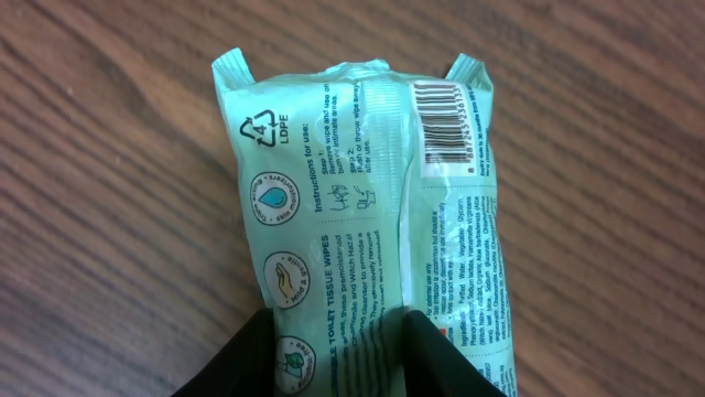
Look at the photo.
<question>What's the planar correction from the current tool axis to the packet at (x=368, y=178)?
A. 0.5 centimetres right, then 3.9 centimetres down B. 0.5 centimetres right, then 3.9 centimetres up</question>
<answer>B. 0.5 centimetres right, then 3.9 centimetres up</answer>
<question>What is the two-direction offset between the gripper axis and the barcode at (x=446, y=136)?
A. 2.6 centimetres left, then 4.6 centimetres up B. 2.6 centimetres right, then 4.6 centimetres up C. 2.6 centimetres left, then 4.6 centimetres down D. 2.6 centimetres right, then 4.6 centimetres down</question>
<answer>B. 2.6 centimetres right, then 4.6 centimetres up</answer>
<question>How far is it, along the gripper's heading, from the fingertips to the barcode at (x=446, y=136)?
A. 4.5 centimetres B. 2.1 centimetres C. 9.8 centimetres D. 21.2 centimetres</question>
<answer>B. 2.1 centimetres</answer>
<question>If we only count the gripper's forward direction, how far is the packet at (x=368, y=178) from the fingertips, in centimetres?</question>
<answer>1.0 centimetres</answer>
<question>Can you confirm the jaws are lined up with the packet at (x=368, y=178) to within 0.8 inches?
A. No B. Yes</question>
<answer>A. No</answer>
